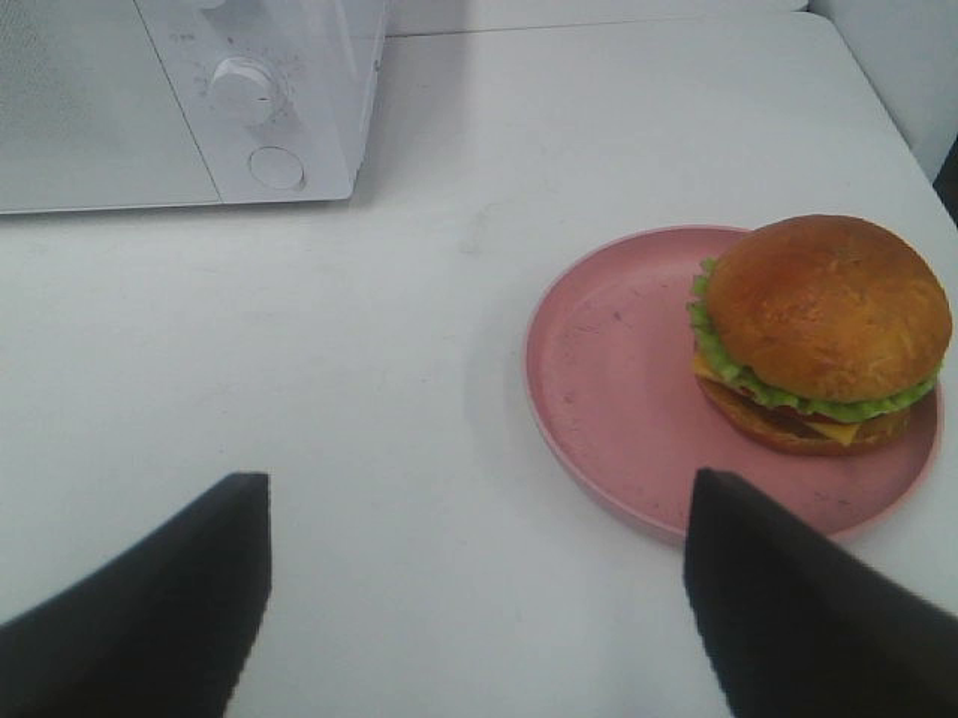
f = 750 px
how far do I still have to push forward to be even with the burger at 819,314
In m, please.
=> 0.207 m.
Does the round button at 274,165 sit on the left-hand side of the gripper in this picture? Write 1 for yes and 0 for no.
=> 1
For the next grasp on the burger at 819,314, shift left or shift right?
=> Right.
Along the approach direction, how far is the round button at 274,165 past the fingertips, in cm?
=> 40.6 cm.
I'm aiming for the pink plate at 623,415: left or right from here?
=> Right.
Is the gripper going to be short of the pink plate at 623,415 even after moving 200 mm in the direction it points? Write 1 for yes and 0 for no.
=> 1
